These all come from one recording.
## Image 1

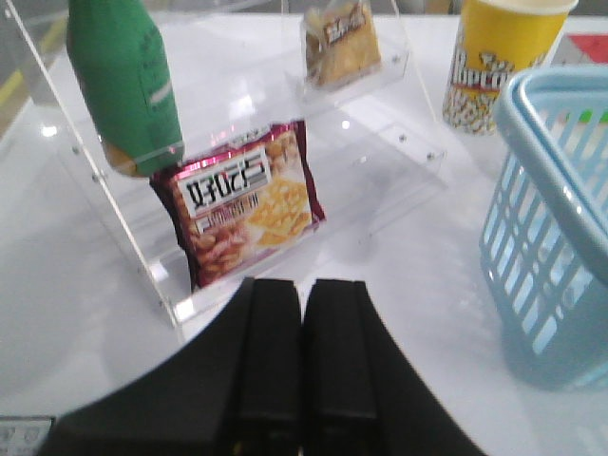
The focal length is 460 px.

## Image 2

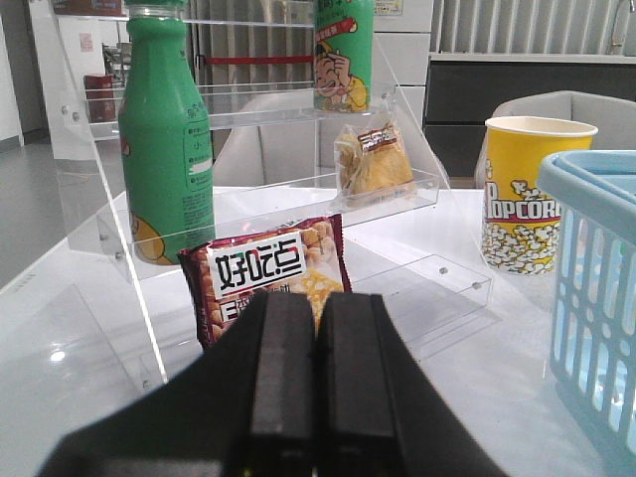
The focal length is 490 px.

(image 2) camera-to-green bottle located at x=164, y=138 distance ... 346 mm
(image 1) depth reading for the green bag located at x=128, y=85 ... 329 mm
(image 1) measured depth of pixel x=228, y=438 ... 66 mm
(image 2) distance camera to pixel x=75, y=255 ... 626 mm
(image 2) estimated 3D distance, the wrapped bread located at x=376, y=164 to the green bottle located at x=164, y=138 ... 220 mm
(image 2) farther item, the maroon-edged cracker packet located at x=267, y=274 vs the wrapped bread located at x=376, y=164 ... the wrapped bread
